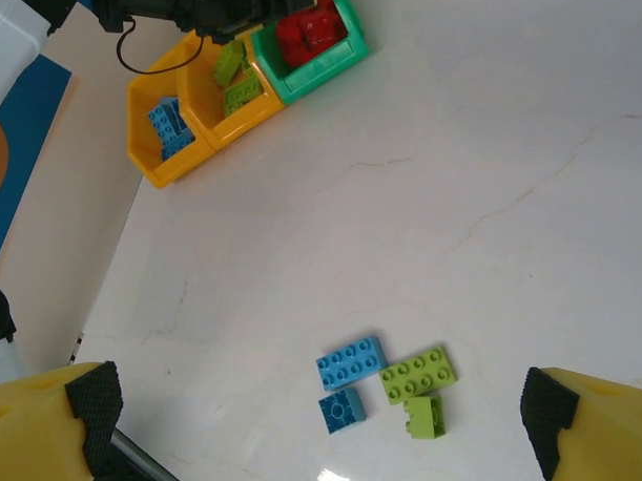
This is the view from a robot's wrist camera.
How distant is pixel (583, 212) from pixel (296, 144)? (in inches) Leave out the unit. 12.9
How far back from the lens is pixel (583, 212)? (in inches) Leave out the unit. 13.4
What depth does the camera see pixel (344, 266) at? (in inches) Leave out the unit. 17.5
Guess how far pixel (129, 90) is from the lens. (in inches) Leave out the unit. 25.0
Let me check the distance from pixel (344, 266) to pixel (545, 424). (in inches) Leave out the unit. 14.1
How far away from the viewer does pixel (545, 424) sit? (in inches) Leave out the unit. 3.4
